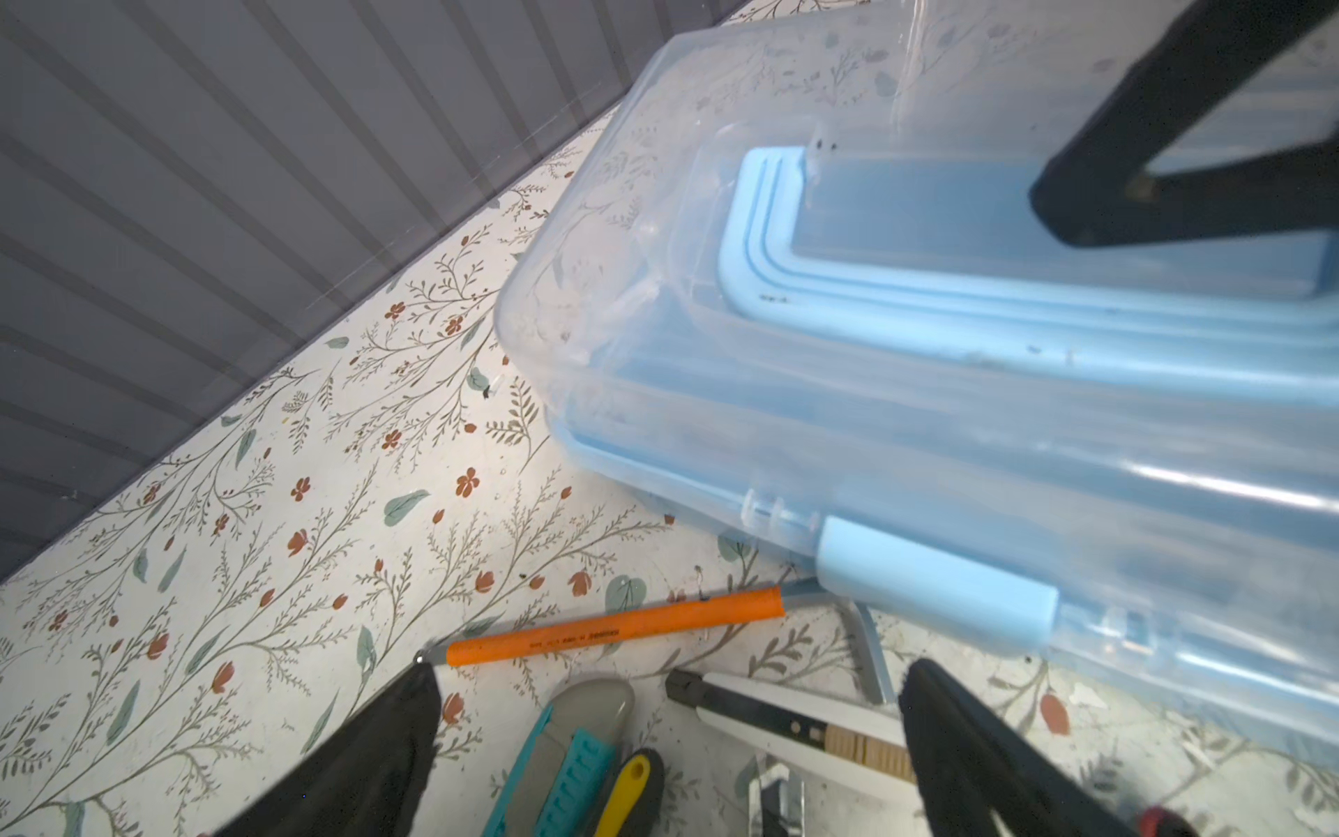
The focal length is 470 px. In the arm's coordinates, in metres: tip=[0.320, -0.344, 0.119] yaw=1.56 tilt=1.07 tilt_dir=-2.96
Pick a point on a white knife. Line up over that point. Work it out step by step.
White knife: at (783, 717)
Going straight down, the gripper lands at: (751, 713)
Error right in the picture ~ 0.011 m
Error up in the picture ~ -0.001 m
Picture right, in the arm's axes = (cos(yaw), sin(yaw)) = (cos(1.56), sin(1.56)) = (0.011, 1.000)
Picture up, in the arm's axes = (-sin(yaw), cos(yaw)) = (-1.000, 0.011)
Move = error right * picture right + error up * picture up = 0.011 * (0.011, 1.000) + (-0.001) * (-1.000, 0.011) = (0.001, 0.011) m
Target = tip + move = (0.320, -0.344) + (0.001, 0.011) = (0.321, -0.333) m
Length of the move = sqrt(0.001**2 + 0.011**2) = 0.011 m
Lined up already (within 0.02 m)? 0.011 < 0.02, so yes
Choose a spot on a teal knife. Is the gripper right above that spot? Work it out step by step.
Teal knife: at (572, 761)
Going straight down, the gripper lands at: (751, 713)
Error right in the picture ~ -0.069 m
Error up in the picture ~ -0.014 m
Picture right, in the arm's axes = (cos(yaw), sin(yaw)) = (cos(1.56), sin(1.56)) = (0.011, 1.000)
Picture up, in the arm's axes = (-sin(yaw), cos(yaw)) = (-1.000, 0.011)
Move = error right * picture right + error up * picture up = -0.069 * (0.011, 1.000) + (-0.014) * (-1.000, 0.011) = (0.013, -0.069) m
Target = tip + move = (0.320, -0.344) + (0.013, -0.069) = (0.333, -0.413) m
Length of the move = sqrt(0.013**2 + (-0.069)**2) = 0.070 m
Lined up (within 0.02 m)? 0.070 >= 0.02, so no
